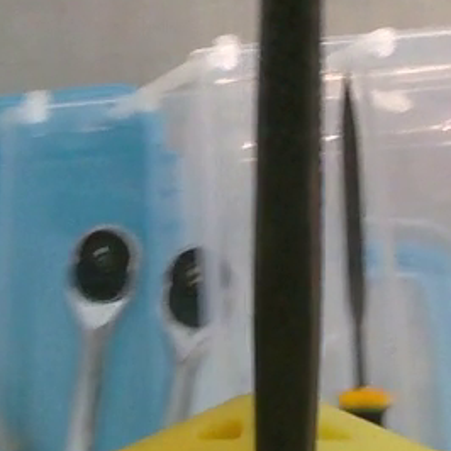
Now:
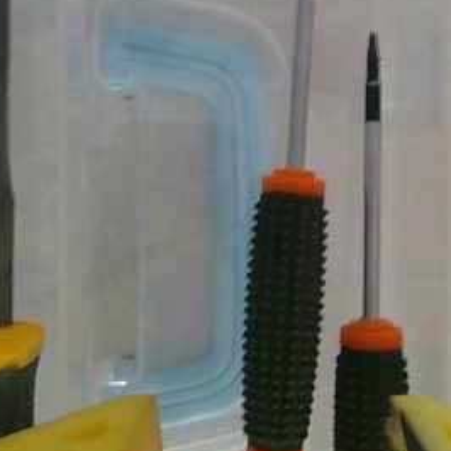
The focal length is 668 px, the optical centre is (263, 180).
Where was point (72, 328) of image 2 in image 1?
hidden
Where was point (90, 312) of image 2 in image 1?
hidden
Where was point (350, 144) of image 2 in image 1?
out of view
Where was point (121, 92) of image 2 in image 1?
hidden
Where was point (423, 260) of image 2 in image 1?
out of view
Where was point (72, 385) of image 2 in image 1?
out of view
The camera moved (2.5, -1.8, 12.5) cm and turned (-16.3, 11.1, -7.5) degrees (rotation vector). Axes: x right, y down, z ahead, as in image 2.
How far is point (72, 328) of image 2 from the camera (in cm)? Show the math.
Match in image 1: hidden, so can't triangulate
Estimated depth: about 21.8 cm
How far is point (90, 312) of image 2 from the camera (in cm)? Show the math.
Match in image 1: hidden, so can't triangulate
Estimated depth: about 21.9 cm
